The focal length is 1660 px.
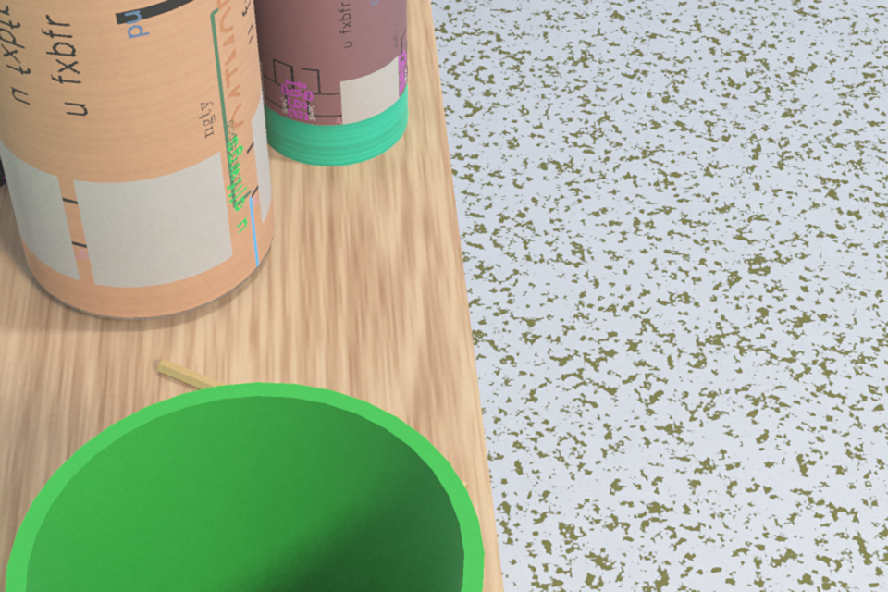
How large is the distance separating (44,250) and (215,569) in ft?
0.481

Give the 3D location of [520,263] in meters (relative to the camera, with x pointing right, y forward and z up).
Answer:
(0.078, 1.687, 0.033)

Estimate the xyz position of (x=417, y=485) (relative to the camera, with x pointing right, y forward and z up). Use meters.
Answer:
(-0.004, 0.263, -0.030)

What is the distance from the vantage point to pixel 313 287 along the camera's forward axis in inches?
17.02

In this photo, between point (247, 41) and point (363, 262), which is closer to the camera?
point (247, 41)

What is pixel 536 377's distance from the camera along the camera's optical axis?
5.172 feet

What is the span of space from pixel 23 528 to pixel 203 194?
160 millimetres

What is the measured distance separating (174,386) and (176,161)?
5.8cm

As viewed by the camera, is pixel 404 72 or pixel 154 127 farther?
pixel 404 72

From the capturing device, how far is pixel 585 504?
1470 mm

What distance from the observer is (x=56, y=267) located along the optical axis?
0.413m

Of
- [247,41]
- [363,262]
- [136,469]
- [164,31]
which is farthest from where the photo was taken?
[363,262]

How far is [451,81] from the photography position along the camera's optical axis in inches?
74.72

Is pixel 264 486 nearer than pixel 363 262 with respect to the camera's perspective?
Yes

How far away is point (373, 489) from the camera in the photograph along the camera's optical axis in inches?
10.76

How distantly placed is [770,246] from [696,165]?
0.143m

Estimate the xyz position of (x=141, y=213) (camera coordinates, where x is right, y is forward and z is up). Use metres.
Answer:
(-0.072, 0.393, 0.020)

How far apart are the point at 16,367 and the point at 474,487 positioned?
4.72 inches

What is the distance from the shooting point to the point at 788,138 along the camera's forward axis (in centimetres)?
182.7

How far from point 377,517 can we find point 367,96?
198mm

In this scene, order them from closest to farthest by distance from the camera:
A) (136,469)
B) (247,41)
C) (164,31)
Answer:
(136,469) → (164,31) → (247,41)

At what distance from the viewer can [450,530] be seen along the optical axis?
0.838 feet

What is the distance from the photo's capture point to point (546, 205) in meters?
1.749
